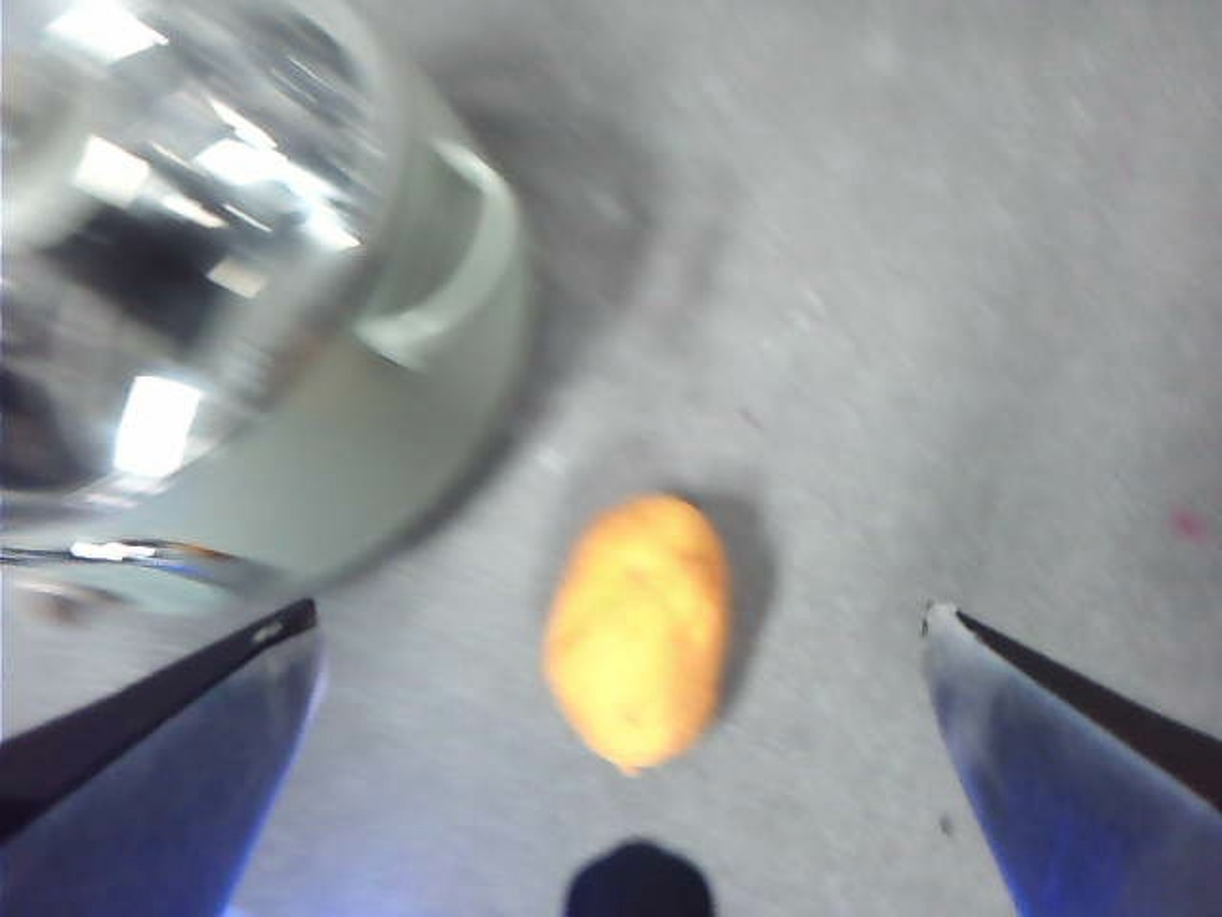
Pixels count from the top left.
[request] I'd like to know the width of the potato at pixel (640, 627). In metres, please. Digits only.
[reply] 0.066
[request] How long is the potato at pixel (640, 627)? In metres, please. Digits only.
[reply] 0.094
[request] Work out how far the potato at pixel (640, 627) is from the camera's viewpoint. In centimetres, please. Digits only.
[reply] 28.9
